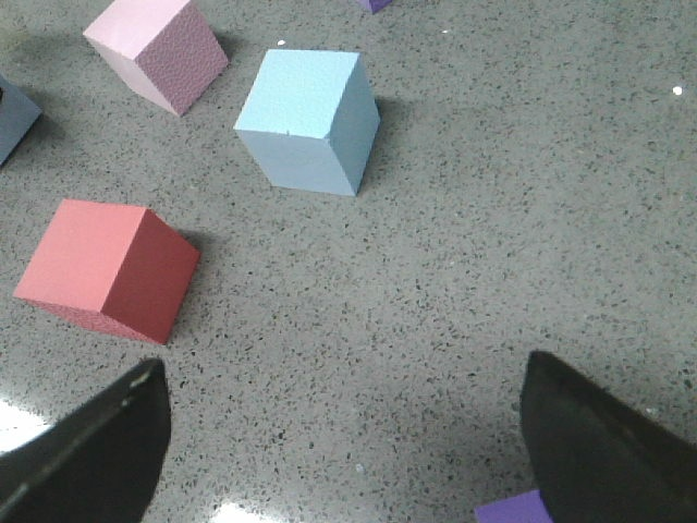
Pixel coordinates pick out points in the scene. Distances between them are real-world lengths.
How distant is point (126,359) from point (219,342)?
=> Roughly 6.0 cm
Verify: point (577,43) has smaller depth from the camera than point (76,493). True or false?
=> False
How far back from the lens is point (266,179)?
=> Roughly 35.8 cm
Give the depth of point (126,359) relative to the camera.
=> Roughly 32.5 cm
So how far away from us is point (391,59) in this picture?
=> Roughly 37.6 cm
